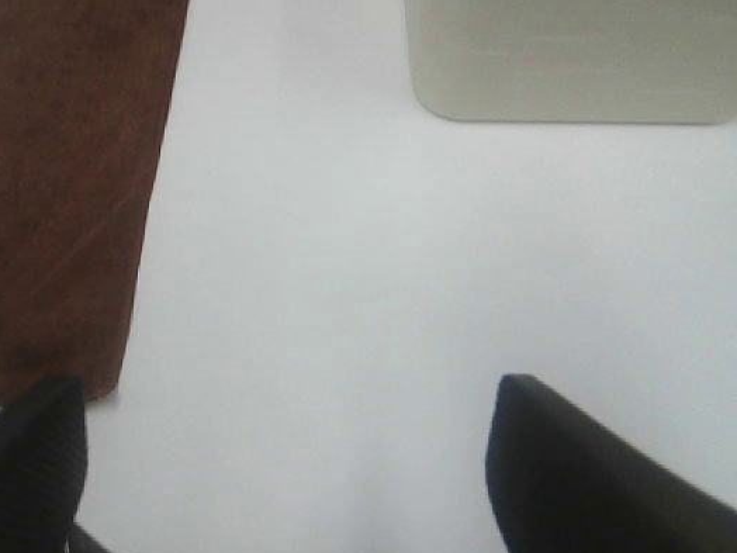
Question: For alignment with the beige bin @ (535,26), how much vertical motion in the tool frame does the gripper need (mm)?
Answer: 46 mm up.

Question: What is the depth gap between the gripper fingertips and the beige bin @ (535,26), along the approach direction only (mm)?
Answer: The beige bin @ (535,26): 294 mm.

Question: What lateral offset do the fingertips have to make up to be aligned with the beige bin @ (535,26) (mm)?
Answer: 140 mm to the right, approximately.

